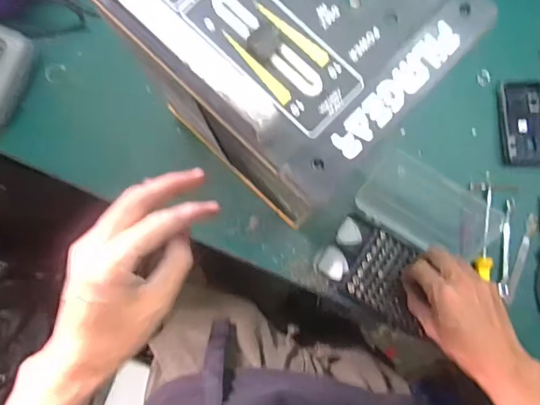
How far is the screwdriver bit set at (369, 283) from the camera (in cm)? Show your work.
Opposite edges: (317, 269), (421, 332)
Real span parallel to the image plane ≈ 15.1 cm
Span in pixels = sqrt((421 - 317)^2 + (332 - 269)^2) = 122 px
Focal length ≈ 460 px
Distance from the camera = focal length * real span / span in pixels = 460 * 15.1 / 122 = 56.9 cm
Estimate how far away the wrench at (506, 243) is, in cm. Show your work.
Opposite edges: (508, 198), (504, 298)
Real span parallel to the image plane ≈ 13.4 cm
Span in pixels = sqrt((508 - 504)^2 + (298 - 198)^2) = 100 px
Distance from the camera = focal length * real span / span in pixels = 460 * 13.4 / 100 = 61.6 cm
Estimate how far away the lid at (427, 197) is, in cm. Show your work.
Opposite edges: (374, 164), (498, 239)
Real span parallel to the image plane ≈ 18.9 cm
Span in pixels = sqrt((498 - 374)^2 + (239 - 164)^2) = 145 px
Distance from the camera = focal length * real span / span in pixels = 460 * 18.9 / 145 = 60.0 cm
